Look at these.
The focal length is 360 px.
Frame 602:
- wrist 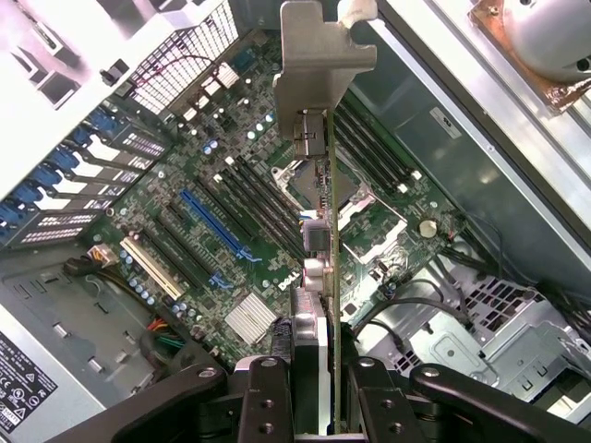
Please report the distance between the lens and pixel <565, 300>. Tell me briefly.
The camera is 324 millimeters from pixel <565, 300>.
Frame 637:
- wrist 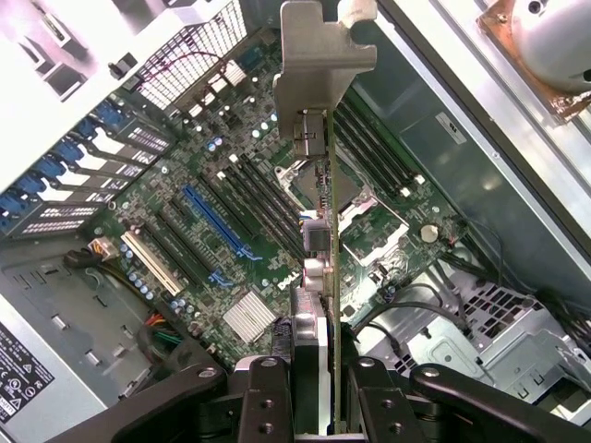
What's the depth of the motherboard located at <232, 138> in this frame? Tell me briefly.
It's about 394 millimeters away.
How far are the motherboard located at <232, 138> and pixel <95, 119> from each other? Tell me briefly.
approx 146 millimeters
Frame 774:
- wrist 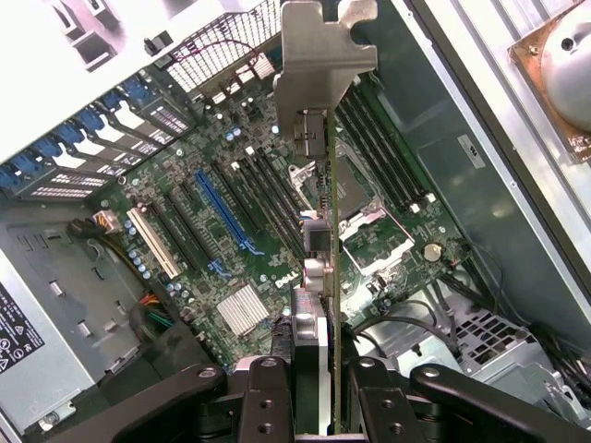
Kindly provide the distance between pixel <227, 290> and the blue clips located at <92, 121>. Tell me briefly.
Looks like 211 millimeters.
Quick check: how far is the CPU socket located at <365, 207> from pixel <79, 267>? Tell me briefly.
They're about 284 millimeters apart.
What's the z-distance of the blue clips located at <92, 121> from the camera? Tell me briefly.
The depth is 277 millimeters.
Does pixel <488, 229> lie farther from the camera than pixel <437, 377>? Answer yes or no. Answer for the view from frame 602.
Yes.
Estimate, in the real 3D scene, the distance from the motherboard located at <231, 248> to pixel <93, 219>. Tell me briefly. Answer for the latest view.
Roughly 147 millimeters.
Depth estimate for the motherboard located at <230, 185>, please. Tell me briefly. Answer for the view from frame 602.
Somewhere near 394 millimeters.
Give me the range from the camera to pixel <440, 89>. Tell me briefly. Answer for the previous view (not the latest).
Estimated at 248 millimeters.
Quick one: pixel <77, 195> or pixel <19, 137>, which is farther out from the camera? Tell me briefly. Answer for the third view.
Pixel <77, 195> is more distant.
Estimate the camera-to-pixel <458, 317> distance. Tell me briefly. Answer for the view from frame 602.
I'd say 331 millimeters.
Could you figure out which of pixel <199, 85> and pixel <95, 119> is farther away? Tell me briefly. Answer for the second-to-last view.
The more distant is pixel <199, 85>.
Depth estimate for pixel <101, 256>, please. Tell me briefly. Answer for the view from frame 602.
376 millimeters.
